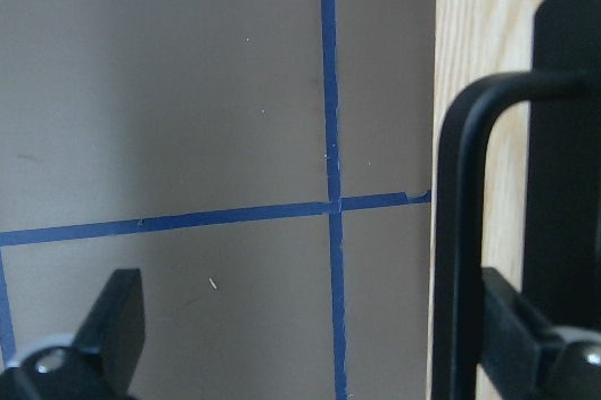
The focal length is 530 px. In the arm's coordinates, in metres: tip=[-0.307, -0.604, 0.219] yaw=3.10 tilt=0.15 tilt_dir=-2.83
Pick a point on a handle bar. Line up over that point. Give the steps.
Handle bar: at (450, 224)
Where the gripper would land: (242, 163)
Error right in the image ~ 0.030 m
Error up in the image ~ 0.025 m (as if seen from straight overhead; perspective puts the point's pixel below the landing spot)
Image right, in the arm's axes = (cos(yaw), sin(yaw)) = (cos(3.10), sin(3.10)) = (-0.999, 0.042)
Image up, in the arm's axes = (-sin(yaw), cos(yaw)) = (-0.042, -0.999)
Move = error right * image right + error up * image up = 0.030 * (-0.999, 0.042) + 0.025 * (-0.042, -0.999) = (-0.031, -0.024) m
New position = tip + move = (-0.307, -0.604) + (-0.031, -0.024) = (-0.338, -0.628) m
Distance to move = sqrt((-0.031)**2 + (-0.024)**2) = 0.039 m
Already lined up (within 0.02 m)? 0.039 >= 0.02, so no
